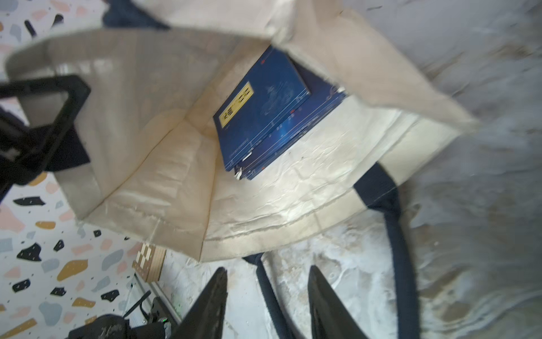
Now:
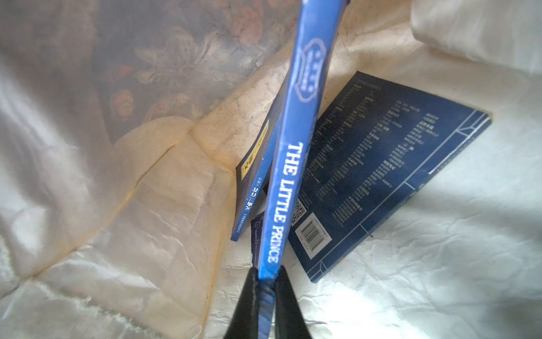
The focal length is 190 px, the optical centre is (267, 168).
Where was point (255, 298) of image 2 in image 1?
on the gripper
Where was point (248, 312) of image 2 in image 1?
on the gripper
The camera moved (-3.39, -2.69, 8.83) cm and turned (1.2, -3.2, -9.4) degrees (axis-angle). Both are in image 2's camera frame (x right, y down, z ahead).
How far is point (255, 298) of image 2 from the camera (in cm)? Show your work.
Match in image 1: it moves with the camera, so can't triangulate
Depth ≈ 7.3 cm
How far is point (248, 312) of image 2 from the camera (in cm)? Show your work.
Match in image 1: it moves with the camera, so can't triangulate
Depth ≈ 6.6 cm
